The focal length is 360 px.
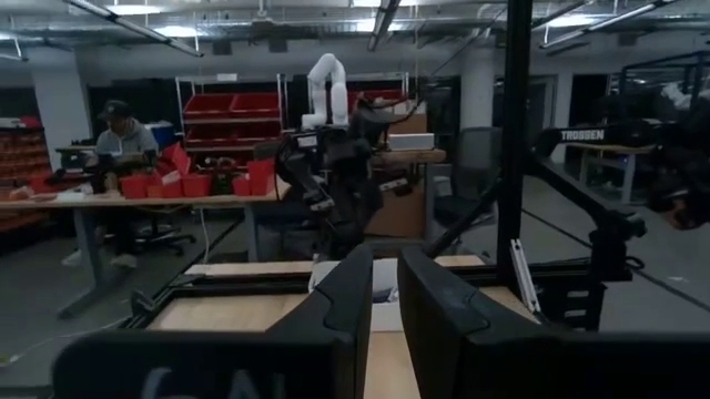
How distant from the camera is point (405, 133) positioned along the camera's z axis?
8.267 feet

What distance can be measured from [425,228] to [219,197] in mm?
1367

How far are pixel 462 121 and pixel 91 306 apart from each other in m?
4.585

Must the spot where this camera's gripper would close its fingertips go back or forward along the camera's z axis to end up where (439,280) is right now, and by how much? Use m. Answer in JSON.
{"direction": "back", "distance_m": 0.030}

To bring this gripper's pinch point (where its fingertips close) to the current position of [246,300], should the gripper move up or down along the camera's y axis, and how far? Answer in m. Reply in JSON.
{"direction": "down", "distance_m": 0.188}

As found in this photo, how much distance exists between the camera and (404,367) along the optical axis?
53.8 centimetres

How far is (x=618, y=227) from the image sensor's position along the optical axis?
0.775 meters

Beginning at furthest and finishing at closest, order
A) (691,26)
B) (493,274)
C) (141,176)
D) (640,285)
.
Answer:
(691,26)
(640,285)
(141,176)
(493,274)

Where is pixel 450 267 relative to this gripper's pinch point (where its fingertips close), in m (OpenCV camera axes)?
(0.213, 0.135, 0.746)

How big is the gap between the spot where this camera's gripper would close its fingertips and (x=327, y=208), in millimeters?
504

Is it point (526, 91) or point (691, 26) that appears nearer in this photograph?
point (526, 91)

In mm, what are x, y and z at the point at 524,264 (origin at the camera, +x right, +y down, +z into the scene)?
(346, 128, 742)

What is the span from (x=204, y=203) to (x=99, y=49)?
13.451 ft

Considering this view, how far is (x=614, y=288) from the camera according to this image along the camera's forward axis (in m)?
2.571

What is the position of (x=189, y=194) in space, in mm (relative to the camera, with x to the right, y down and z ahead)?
(-1017, -51, 2164)

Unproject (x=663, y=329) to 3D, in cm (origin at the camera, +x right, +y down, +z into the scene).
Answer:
(177.6, 73.5, 205.6)

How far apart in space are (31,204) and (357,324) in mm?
2797

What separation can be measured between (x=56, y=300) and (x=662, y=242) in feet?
17.049

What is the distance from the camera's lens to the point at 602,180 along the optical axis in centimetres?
511.9

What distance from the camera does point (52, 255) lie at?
11.271 ft

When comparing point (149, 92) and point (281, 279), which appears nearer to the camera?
point (281, 279)

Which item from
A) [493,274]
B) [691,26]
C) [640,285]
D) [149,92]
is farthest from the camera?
[691,26]

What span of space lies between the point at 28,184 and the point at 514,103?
282.5cm

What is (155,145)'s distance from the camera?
2.911 meters

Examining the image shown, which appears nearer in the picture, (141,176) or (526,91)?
(526,91)

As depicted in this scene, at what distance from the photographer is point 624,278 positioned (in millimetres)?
796

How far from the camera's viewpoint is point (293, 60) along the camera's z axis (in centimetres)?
493.9
